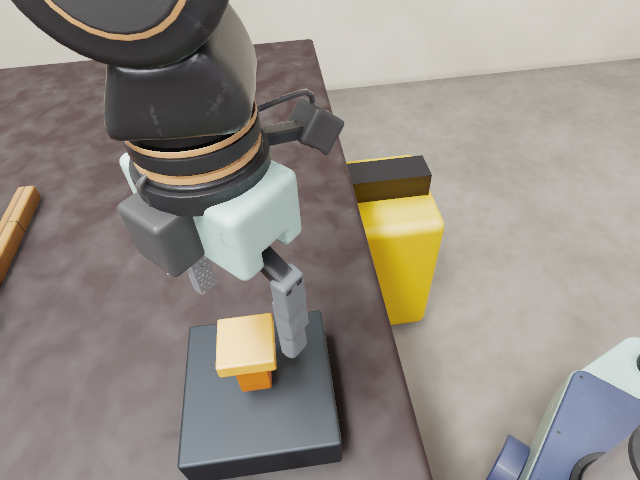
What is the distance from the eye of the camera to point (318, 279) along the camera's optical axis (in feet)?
1.71

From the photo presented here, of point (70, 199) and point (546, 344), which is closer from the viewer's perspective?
point (70, 199)

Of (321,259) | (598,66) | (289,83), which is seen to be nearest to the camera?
(321,259)

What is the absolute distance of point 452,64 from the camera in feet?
8.50

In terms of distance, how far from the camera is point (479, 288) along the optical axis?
62.95 inches

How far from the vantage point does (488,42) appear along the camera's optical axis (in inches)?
99.29

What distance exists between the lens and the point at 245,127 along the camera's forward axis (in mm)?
196

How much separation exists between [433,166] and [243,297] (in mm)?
1743

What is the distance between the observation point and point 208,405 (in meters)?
0.38

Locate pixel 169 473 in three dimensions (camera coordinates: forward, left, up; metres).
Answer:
(0.384, 0.130, -0.202)

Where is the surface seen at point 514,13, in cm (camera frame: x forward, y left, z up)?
(242.1, -105.9, 123.3)

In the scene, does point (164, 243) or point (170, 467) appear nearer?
point (164, 243)

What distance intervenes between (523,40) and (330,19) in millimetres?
1129

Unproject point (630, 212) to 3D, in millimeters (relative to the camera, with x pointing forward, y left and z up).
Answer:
(1826, -1275, 113)

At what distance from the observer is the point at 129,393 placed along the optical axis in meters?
0.43

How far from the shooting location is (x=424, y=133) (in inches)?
89.39

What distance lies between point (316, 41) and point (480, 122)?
0.97 metres

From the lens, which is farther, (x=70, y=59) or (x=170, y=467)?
(x=70, y=59)

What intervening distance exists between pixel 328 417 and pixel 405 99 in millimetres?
2382

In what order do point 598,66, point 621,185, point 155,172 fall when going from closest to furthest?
point 155,172, point 621,185, point 598,66

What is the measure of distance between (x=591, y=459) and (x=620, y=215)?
1.20m

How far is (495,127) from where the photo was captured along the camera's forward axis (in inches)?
89.75

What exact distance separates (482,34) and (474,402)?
2053mm
